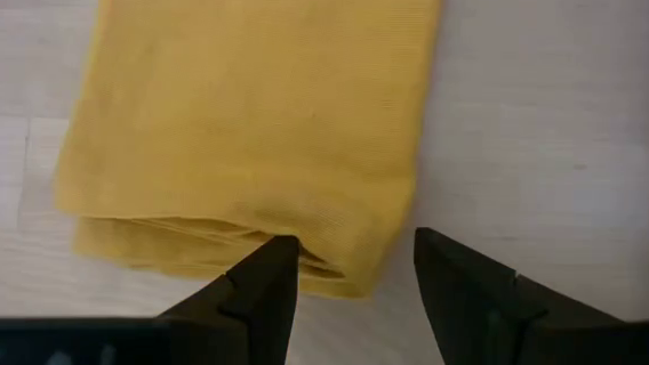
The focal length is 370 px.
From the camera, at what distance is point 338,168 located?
11.7cm

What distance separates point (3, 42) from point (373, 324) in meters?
0.21

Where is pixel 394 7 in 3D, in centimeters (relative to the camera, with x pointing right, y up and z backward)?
(2.3, 5.6, -11.7)

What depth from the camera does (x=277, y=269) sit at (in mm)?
76

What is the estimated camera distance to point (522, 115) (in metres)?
0.12

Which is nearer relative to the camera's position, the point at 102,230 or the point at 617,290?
the point at 617,290

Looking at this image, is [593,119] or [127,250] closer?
[593,119]

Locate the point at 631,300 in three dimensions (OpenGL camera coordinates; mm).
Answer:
(92, -36, -111)

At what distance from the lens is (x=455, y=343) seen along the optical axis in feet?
0.27

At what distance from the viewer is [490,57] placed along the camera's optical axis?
0.403 ft

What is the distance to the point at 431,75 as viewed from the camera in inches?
4.77

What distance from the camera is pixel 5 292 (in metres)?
0.16

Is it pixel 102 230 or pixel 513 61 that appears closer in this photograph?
pixel 513 61

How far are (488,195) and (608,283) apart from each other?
0.04 meters

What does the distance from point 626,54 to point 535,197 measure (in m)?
0.05

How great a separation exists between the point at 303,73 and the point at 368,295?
76 millimetres

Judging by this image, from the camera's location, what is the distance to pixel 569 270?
0.377 ft

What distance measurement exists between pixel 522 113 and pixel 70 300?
0.19 metres

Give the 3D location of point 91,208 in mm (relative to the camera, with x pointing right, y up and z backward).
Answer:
(-85, -9, -133)

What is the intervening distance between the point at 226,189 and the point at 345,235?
4.2 cm

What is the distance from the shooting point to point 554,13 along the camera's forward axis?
0.12 meters
